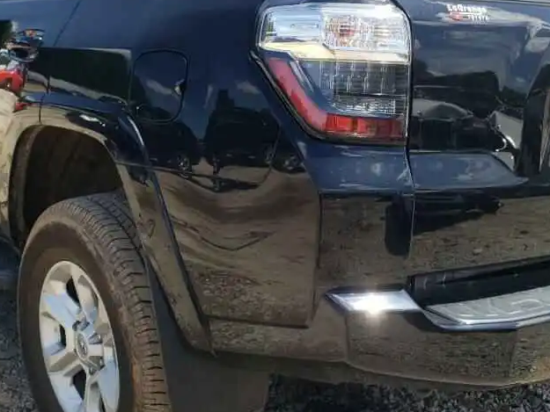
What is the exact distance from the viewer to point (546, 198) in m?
2.10

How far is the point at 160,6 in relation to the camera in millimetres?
2289

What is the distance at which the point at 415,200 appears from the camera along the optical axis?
6.25 feet

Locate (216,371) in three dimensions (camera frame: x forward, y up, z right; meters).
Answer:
(2.27, -0.43, -0.15)

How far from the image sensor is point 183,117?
211 cm

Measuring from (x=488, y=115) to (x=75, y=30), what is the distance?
4.34 ft

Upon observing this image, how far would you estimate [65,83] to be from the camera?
2.57m

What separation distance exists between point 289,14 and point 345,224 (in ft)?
1.65

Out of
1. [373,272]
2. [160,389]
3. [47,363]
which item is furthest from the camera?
[47,363]

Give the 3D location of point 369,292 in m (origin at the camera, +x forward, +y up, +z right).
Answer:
(1.93, -0.19, 0.21)

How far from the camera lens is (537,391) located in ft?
10.9

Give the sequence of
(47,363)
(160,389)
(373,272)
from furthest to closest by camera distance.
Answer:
1. (47,363)
2. (160,389)
3. (373,272)

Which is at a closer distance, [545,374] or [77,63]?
[545,374]

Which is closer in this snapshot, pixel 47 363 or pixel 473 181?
pixel 473 181

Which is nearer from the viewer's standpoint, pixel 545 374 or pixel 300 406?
pixel 545 374

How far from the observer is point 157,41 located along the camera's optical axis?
223 centimetres

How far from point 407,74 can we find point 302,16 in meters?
0.28

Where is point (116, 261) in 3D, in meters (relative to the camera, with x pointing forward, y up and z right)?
(2.36, -0.15, -0.44)

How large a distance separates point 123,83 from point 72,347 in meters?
0.89

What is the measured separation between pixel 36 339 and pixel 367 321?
1.39m

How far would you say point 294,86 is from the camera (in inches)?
75.3

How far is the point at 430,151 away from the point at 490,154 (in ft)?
0.55

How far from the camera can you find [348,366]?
2.04 m
